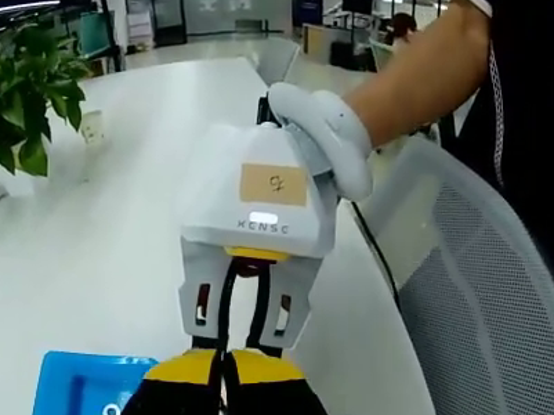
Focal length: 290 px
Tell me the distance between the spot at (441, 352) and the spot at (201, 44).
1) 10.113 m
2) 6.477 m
2)
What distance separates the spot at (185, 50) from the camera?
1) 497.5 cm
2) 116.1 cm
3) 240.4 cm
1)
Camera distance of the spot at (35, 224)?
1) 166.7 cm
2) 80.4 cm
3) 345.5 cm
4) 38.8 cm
4)
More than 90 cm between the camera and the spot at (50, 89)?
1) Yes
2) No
2)
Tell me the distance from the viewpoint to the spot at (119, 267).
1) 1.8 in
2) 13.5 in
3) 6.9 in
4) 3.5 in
2)
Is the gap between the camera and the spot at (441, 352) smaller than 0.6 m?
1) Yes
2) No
1)
